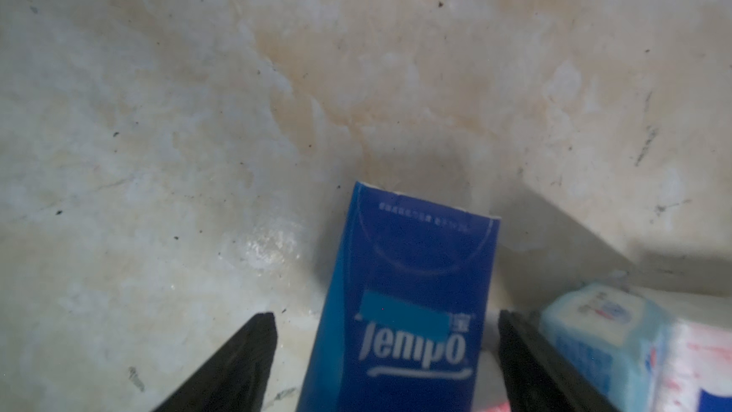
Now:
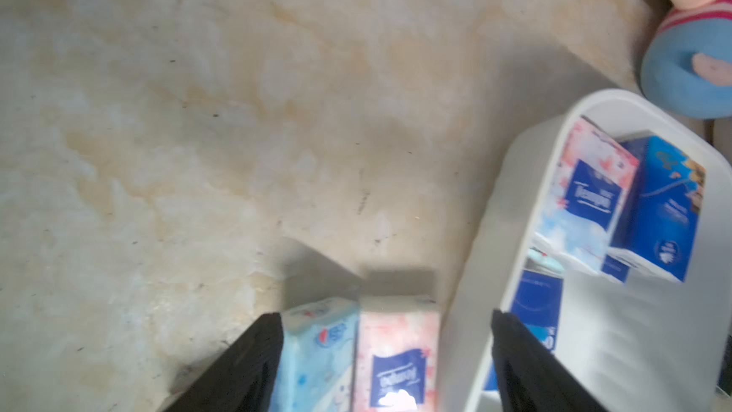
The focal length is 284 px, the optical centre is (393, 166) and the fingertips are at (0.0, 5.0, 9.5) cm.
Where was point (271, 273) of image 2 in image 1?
[505, 241]
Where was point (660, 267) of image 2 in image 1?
out of view
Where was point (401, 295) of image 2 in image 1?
[701, 294]
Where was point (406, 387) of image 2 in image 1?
out of view
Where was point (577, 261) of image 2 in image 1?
out of view
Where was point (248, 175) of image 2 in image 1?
[482, 99]
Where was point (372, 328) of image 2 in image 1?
[702, 348]
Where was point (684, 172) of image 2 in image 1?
out of view
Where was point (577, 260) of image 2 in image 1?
out of view
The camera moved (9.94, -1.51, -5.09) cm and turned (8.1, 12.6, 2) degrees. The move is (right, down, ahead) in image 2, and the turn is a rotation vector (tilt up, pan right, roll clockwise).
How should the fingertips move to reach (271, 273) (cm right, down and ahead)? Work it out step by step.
Same point in image 1: (505, 241)
Lens distortion: small
Corrected for the turn = (505, 241) rotated by (-8.1, -12.6, -2) degrees = (444, 277)
Parallax in x = 444 - 271 = 173 px
Pixels from centre = 444 - 393 = 51 px
Depth = (focal length · move right - pixels from centre · move ahead) / parallax = (284 · 9.94 - 51 · (-5.09)) / 173 = (2822.96 - (-259.59)) / 173 = 3082.55 / 173 = 17.8 cm
Right of the camera ≈ -7.6 cm
Down from the camera ≈ 6.2 cm
From the fingertips = (right, down, depth) - fingertips = (-7.6, 6.2, 17.8) - (0.0, 5.0, 9.5) = (-7.6, 1.2, 8.3) cm
Would closing now pinch that exact spot? no
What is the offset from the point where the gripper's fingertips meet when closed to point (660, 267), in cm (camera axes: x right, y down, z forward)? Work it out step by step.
Same point in image 1: out of view, so can't triangulate
Depth ≈ 17.0 cm
Right of the camera ≈ 16.1 cm
Down from the camera ≈ 5.7 cm
From the fingertips = (right, down, depth) - fingertips = (16.1, 5.7, 17.0) - (0.0, 5.0, 9.5) = (16.1, 0.7, 7.5) cm
Would closing now pinch that exact spot? no
